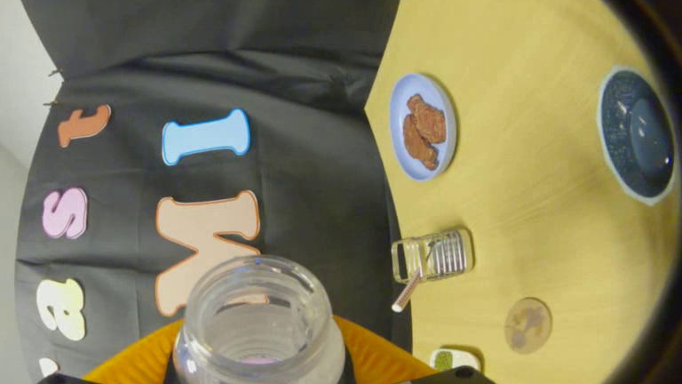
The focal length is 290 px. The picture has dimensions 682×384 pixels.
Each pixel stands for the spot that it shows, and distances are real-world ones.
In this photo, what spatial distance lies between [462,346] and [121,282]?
838 millimetres

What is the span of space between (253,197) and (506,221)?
0.621 metres

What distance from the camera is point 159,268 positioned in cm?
64.0

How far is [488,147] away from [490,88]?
0.090 meters

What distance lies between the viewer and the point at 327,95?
3.085 feet

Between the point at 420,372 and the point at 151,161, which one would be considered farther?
the point at 151,161

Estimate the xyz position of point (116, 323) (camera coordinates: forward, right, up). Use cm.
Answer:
(55.3, -59.9, -42.8)

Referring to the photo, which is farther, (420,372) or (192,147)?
(192,147)

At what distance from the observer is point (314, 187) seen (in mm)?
787

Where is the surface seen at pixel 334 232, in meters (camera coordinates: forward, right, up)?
(0.735, -0.015, -0.117)

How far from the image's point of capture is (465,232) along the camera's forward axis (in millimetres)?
395

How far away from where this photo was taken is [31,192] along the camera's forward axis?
0.705 m

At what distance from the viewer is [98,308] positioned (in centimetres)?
55.8

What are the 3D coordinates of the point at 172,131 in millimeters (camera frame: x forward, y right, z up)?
(860, -562, 252)

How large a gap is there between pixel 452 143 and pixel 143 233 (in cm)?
79.7

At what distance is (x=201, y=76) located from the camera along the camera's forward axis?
975mm

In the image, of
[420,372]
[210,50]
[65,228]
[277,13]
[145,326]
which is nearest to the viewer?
[420,372]

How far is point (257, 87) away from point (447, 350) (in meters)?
1.022

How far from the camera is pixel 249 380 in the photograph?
0.077 meters

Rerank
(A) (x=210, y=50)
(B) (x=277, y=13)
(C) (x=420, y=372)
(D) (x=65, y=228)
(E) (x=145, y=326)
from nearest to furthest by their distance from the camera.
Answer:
(C) (x=420, y=372) < (E) (x=145, y=326) < (D) (x=65, y=228) < (B) (x=277, y=13) < (A) (x=210, y=50)

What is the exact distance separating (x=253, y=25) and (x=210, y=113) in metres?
0.442

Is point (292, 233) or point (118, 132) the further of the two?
point (118, 132)

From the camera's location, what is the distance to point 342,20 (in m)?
0.887
